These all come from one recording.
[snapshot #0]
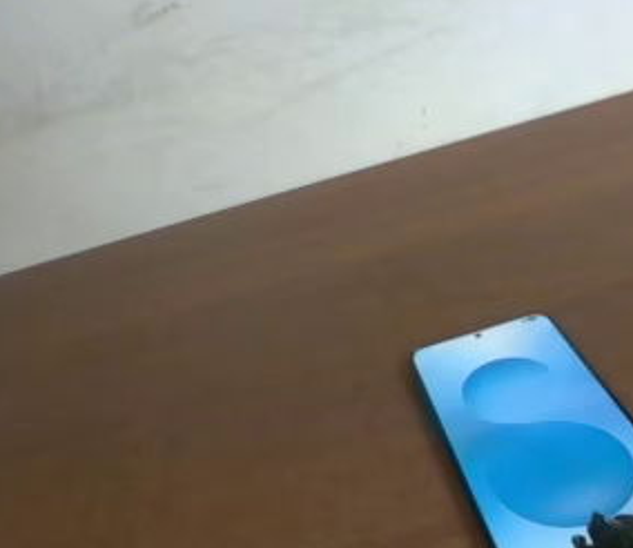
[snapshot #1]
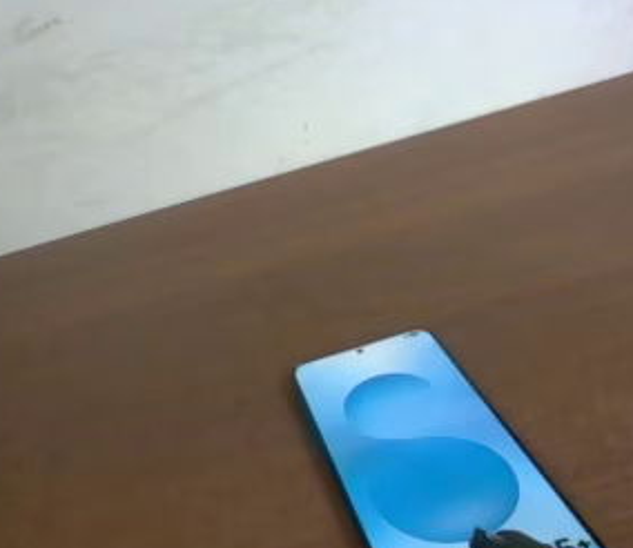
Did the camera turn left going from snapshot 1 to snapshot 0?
Yes.
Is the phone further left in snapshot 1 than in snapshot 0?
Yes.
